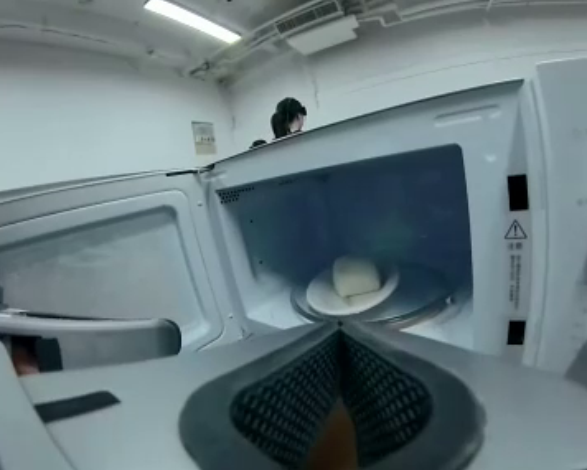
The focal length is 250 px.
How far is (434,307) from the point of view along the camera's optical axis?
9.80 inches

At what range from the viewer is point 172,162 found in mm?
3550

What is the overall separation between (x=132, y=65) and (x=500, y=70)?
4.94 meters

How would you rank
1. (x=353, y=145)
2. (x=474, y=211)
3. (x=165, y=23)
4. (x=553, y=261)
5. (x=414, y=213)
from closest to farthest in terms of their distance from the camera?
(x=553, y=261) → (x=474, y=211) → (x=353, y=145) → (x=414, y=213) → (x=165, y=23)

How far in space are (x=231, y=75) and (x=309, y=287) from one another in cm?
487.3

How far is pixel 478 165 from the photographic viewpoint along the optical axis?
0.406ft

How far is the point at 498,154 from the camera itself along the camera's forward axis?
113 mm

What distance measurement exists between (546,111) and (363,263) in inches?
10.79

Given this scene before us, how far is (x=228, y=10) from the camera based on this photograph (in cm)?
256.0

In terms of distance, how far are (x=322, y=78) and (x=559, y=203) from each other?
13.415 ft

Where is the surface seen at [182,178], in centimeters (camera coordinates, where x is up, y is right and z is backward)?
(6.5, -13.6, -29.6)

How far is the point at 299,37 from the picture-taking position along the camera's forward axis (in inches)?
111.44

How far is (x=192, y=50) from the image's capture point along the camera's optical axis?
3123 millimetres

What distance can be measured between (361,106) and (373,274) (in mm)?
3536

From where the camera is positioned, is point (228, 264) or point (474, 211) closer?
point (474, 211)

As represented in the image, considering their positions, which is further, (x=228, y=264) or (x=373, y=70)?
(x=373, y=70)

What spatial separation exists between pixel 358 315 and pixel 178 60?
14.517ft

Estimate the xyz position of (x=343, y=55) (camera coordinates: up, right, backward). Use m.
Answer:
(2.668, 0.651, -3.088)

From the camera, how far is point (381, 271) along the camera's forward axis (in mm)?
324

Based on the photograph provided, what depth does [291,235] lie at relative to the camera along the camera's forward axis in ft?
1.49

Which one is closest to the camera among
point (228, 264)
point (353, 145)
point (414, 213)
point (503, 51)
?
point (353, 145)

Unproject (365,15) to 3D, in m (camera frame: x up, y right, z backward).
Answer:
(2.809, 0.796, -2.388)
